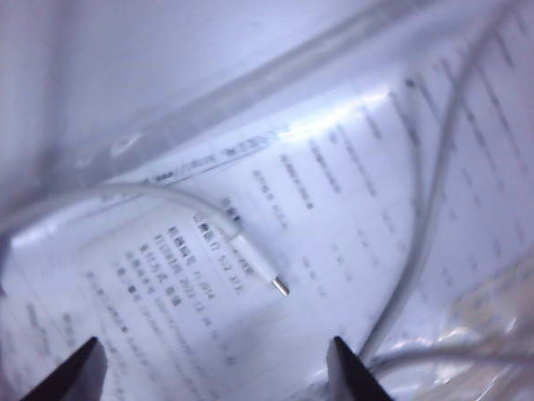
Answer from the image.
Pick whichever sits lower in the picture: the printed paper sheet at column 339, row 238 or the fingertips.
The fingertips.

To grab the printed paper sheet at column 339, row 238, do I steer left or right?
Right.

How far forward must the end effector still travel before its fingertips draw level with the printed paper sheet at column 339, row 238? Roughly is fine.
2 in.

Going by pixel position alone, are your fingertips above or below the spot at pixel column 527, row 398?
Above.

